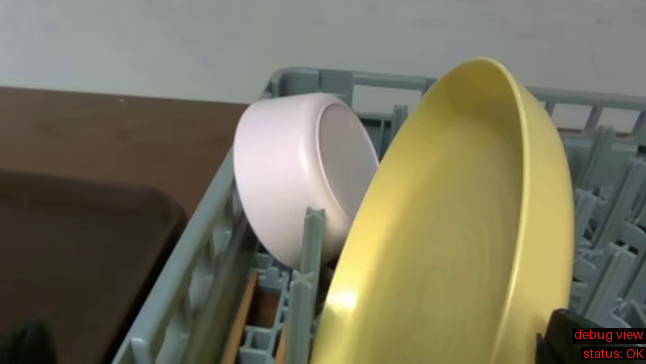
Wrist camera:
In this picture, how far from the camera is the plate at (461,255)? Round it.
21 centimeters.
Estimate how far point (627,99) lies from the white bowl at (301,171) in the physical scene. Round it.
32 centimeters.
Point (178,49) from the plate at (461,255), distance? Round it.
47 centimeters.
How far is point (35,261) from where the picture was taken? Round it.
34 centimeters.
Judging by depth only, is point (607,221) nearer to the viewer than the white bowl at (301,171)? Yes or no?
No.
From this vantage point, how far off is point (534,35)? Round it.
56 centimeters.
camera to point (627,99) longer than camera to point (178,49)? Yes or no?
No.
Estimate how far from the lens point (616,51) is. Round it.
57 centimeters.
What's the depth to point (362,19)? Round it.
56 centimeters.
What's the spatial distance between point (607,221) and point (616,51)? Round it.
28 centimeters.
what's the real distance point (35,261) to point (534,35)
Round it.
54 centimeters.
